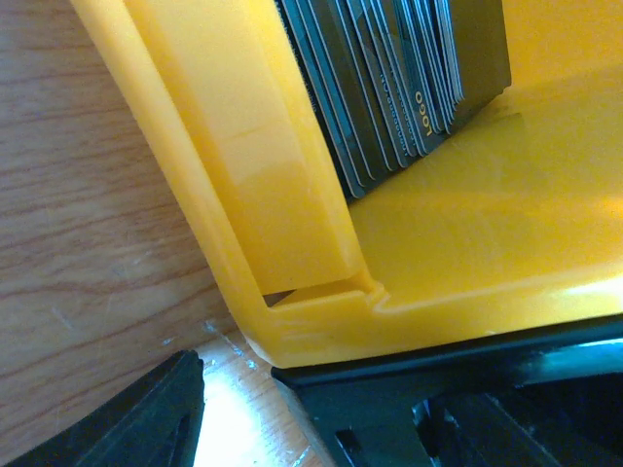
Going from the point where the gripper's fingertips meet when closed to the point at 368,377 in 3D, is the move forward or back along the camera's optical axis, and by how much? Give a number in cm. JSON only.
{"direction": "back", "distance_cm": 2.8}

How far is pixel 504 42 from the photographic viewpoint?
6.33 inches

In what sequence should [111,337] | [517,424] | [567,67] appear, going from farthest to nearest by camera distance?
[567,67]
[111,337]
[517,424]

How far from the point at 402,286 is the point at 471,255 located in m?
0.01

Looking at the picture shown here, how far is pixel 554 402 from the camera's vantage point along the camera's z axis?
6.8 cm

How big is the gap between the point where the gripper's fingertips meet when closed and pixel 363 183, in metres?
0.06

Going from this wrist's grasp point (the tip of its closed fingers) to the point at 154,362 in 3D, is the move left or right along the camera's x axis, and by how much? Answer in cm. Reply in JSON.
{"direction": "left", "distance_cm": 3.7}

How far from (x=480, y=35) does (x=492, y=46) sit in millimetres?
11

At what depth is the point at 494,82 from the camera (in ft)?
0.52

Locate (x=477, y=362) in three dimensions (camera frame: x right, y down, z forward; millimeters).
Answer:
(28, 21, 62)

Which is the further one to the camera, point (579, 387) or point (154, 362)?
point (154, 362)

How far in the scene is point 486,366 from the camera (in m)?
0.06

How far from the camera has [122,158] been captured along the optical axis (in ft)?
0.26

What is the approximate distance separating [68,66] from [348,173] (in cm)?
7.0

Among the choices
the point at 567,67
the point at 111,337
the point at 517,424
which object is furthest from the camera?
the point at 567,67

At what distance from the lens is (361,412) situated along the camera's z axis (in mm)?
72

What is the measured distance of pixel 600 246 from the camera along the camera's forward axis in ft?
0.20

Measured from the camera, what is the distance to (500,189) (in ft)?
0.29

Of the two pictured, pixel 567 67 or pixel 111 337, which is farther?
pixel 567 67

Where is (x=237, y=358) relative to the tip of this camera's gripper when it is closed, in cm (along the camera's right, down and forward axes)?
(-2.0, -0.2, 0.5)

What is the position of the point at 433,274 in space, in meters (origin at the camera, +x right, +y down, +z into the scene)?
(0.022, 0.007, 0.067)

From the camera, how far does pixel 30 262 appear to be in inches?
2.84

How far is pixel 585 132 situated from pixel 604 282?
68 mm

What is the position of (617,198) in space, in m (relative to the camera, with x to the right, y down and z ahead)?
(0.058, -0.007, 0.071)

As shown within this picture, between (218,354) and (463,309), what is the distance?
0.204 ft

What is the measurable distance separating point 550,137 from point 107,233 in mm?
119
